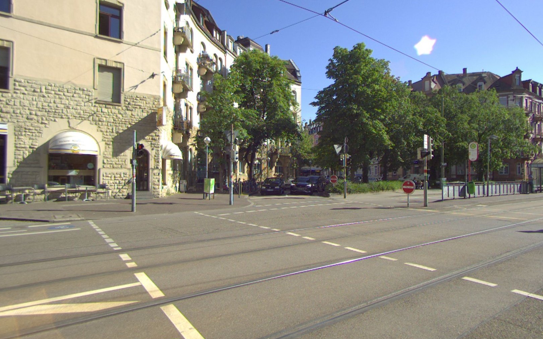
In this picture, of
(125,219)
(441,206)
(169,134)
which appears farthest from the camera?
(169,134)

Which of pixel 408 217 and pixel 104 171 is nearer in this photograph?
pixel 408 217

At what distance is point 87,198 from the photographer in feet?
51.8

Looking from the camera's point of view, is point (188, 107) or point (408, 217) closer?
point (408, 217)

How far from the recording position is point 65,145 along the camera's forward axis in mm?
15484

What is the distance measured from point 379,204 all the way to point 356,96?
16590mm

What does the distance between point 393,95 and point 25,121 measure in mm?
31967

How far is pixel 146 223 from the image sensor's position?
9644mm

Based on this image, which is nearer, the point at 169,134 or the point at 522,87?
the point at 169,134

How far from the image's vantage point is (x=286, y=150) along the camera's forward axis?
44434 mm

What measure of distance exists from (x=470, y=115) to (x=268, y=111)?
25637 millimetres

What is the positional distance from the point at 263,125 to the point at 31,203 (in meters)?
25.1

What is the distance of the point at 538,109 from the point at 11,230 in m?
78.1

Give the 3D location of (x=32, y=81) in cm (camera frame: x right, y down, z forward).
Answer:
(-1168, -414, 1558)

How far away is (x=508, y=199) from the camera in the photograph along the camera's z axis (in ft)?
64.5

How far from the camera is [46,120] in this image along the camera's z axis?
1595 centimetres

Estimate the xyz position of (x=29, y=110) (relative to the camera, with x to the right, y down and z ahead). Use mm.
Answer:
(-11750, -2755, 15486)

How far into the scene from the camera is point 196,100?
1217 inches

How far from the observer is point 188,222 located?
10.1 meters

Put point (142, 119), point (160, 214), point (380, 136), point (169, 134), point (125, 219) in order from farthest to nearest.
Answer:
1. point (380, 136)
2. point (169, 134)
3. point (142, 119)
4. point (160, 214)
5. point (125, 219)

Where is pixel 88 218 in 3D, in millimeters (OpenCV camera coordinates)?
(-6421, 1640, 11326)

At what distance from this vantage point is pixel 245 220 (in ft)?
33.7

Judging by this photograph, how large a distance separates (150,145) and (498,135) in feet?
150
